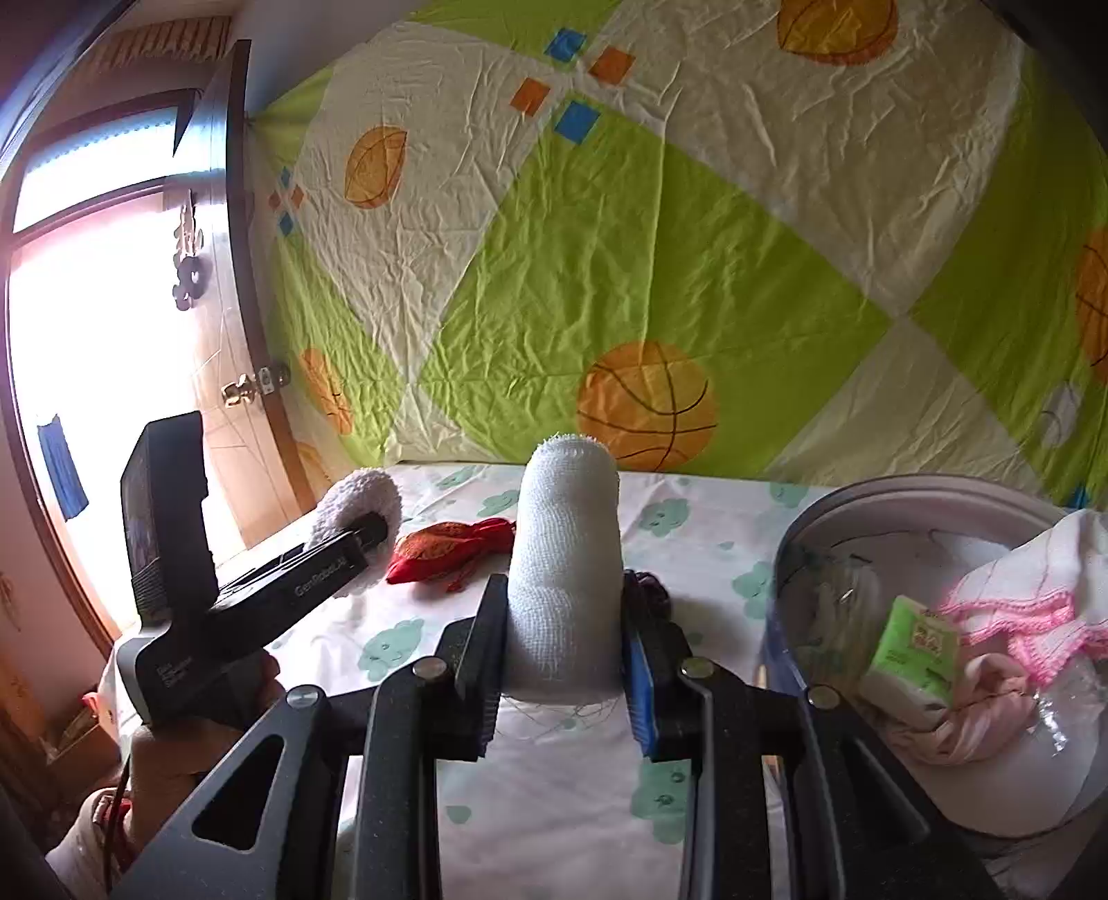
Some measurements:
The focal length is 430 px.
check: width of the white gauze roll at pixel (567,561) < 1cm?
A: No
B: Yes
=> A
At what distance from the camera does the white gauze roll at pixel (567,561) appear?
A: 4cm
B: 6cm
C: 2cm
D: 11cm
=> D
